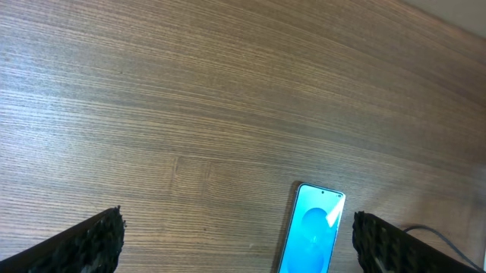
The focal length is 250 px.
1. Give the horizontal offset in the image from the fingertips to the phone at (320, 201).
[1] right: 0.098 m
[2] left: 0.098 m
1
2. How far should I advance the hand so its fingertips are level with the phone at (320, 201)?
[1] 0.125 m
[2] 0.176 m
2
